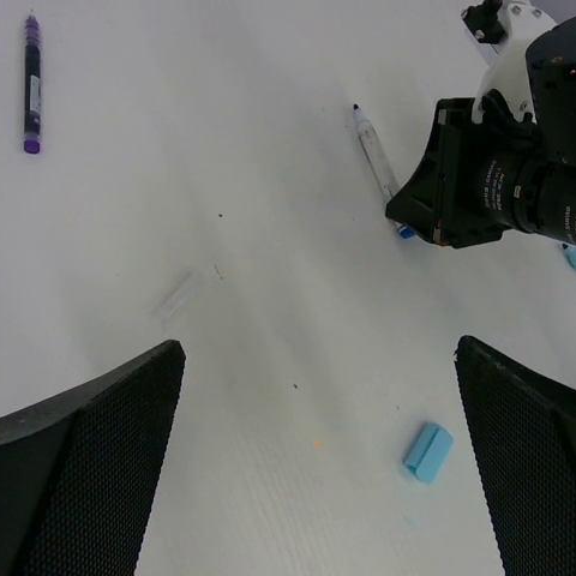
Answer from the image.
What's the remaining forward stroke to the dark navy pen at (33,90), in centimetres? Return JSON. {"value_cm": 23.0}
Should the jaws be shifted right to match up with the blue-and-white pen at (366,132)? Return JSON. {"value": true}
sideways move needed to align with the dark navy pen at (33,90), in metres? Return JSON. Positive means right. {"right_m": -0.197}
